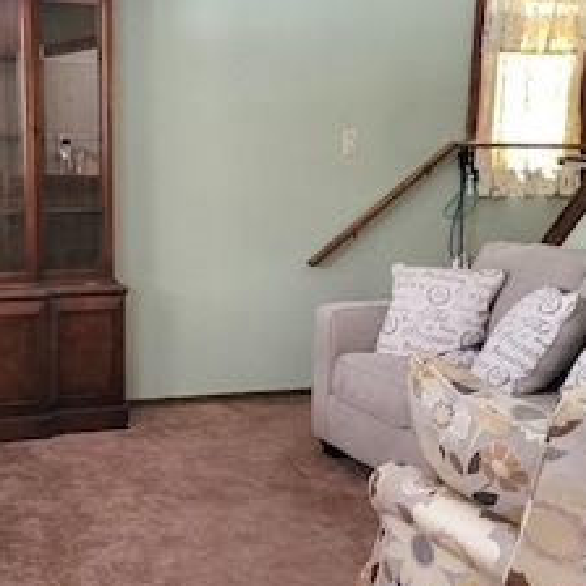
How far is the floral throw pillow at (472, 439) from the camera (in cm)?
215.0
